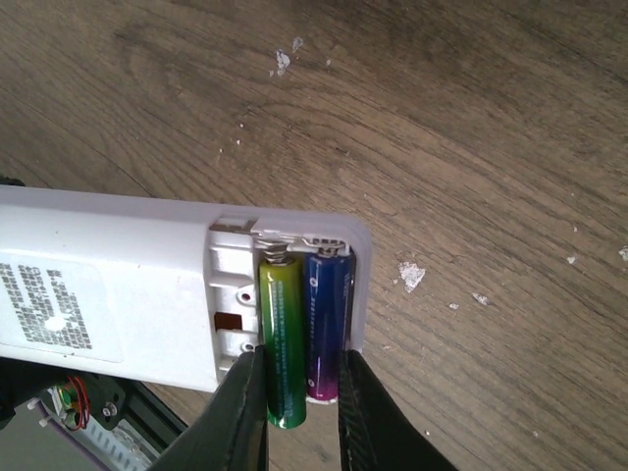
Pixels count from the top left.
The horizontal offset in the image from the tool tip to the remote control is 48 millimeters to the left.
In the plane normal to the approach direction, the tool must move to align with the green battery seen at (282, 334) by 9 millimeters to the left and 13 millimeters up.
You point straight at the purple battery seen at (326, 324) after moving 2 millimeters to the right and 15 millimeters up.
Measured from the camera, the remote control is 91 millimeters away.
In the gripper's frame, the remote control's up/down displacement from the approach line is 22 millimeters up.
